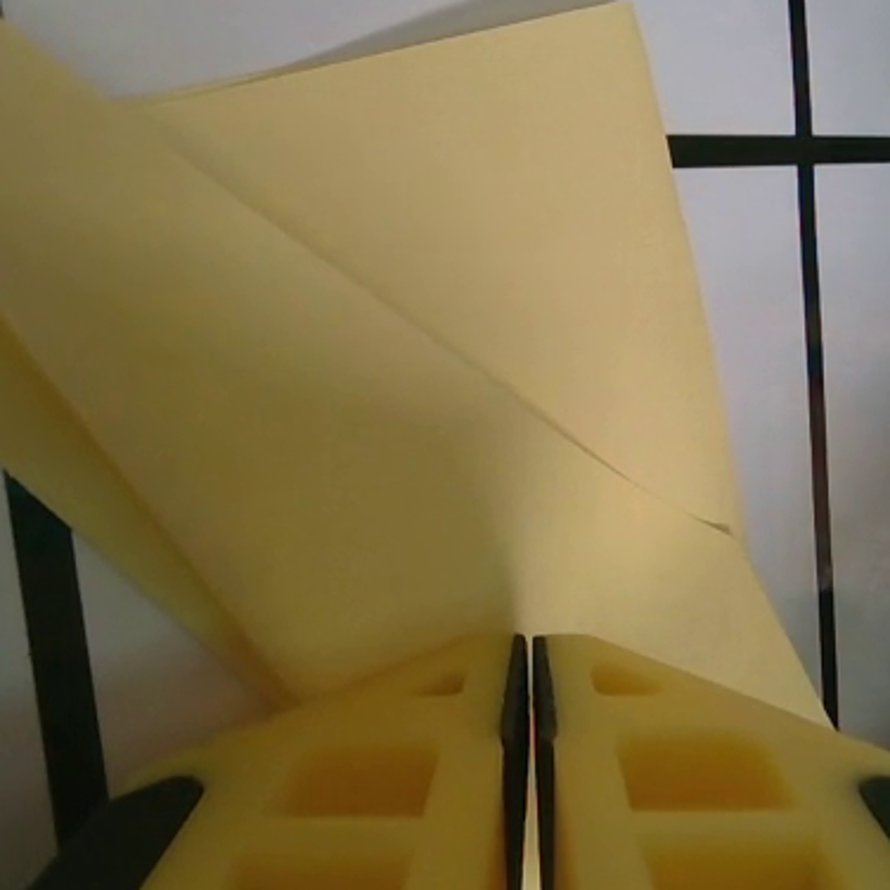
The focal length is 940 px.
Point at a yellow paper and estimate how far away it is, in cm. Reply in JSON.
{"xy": [365, 493], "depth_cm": 8.2}
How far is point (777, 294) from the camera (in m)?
0.125
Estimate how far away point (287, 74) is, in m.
0.080
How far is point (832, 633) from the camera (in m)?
0.136
